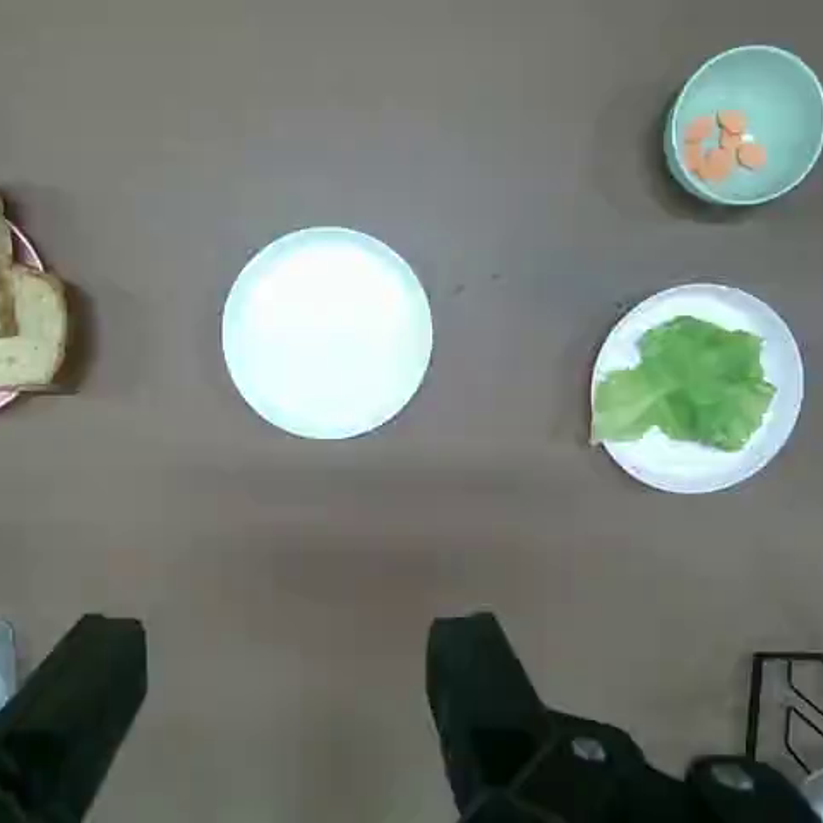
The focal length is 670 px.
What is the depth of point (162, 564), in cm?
63.4
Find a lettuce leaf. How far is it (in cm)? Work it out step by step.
Pixel: (698, 386)
Edge pixels: (605, 376), (773, 387)
Size in the image = sqrt((773 - 605)^2 + (387 - 376)^2) = 168 px
Actual size: about 14.7 cm
Depth = focal length * actual size / size in the image = 670 * 14.7 / 168 = 58.6 cm
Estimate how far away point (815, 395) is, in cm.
59.3
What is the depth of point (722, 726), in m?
0.636
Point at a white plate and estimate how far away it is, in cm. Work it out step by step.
Pixel: (324, 326)
Edge pixels: (326, 228), (326, 438)
Size in the image = 438 - 228 = 210 px
Actual size: about 18.4 cm
Depth = focal length * actual size / size in the image = 670 * 18.4 / 210 = 58.7 cm
